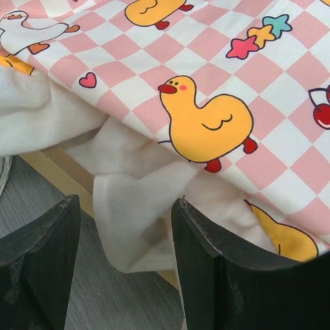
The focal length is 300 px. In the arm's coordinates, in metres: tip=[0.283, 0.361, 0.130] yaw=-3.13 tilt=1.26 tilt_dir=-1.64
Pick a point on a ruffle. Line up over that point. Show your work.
Ruffle: at (139, 207)
Where the gripper would land: (124, 204)
Error right in the picture ≈ 0.005 m
Error up in the picture ≈ -0.004 m
Picture right, in the arm's axes = (cos(yaw), sin(yaw)) = (cos(-3.13), sin(-3.13)) = (-1.000, -0.012)
Picture up, in the arm's axes = (-sin(yaw), cos(yaw)) = (0.012, -1.000)
Move = error right × picture right + error up × picture up = 0.005 × (-1.000, -0.012) + (-0.004) × (0.012, -1.000) = (-0.005, 0.004) m
Target = tip + move = (0.283, 0.361) + (-0.005, 0.004) = (0.278, 0.365) m
Length of the move = √((-0.005)² + 0.004²) = 0.006 m
Already lined up (within 0.02 m)? 0.006 < 0.02, so yes
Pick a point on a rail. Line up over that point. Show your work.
Rail: at (64, 172)
Where the gripper would land: (124, 204)
Error right in the picture ≈ -0.031 m
Error up in the picture ≈ 0.019 m
Picture right, in the arm's axes = (cos(yaw), sin(yaw)) = (cos(-3.13), sin(-3.13)) = (-1.000, -0.012)
Picture up, in the arm's axes = (-sin(yaw), cos(yaw)) = (0.012, -1.000)
Move = error right × picture right + error up × picture up = -0.031 × (-1.000, -0.012) + 0.019 × (0.012, -1.000) = (0.031, -0.019) m
Target = tip + move = (0.283, 0.361) + (0.031, -0.019) = (0.314, 0.342) m
Length of the move = √(0.031² + (-0.019)²) = 0.036 m
Already lined up (within 0.02 m)? 0.036 ≥ 0.02, so no
